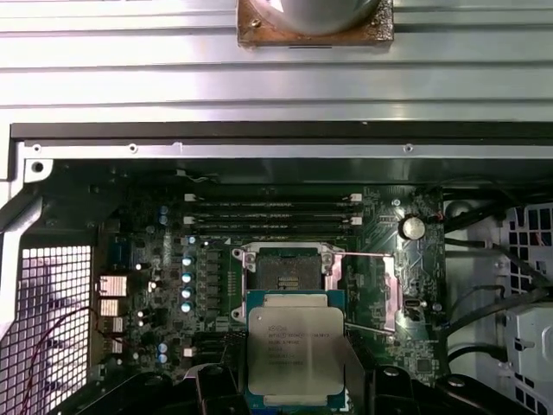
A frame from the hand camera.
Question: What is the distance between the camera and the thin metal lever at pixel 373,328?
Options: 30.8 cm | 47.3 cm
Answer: 30.8 cm

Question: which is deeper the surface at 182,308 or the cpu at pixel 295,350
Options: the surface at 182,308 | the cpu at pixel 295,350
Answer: the surface at 182,308

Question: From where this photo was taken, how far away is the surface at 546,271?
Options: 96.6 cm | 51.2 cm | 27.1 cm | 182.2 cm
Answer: 27.1 cm

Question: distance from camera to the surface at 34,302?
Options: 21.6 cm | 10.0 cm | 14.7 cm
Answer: 21.6 cm

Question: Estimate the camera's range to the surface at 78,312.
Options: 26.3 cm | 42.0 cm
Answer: 26.3 cm

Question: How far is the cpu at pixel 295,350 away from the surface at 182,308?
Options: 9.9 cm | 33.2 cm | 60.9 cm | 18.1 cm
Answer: 18.1 cm

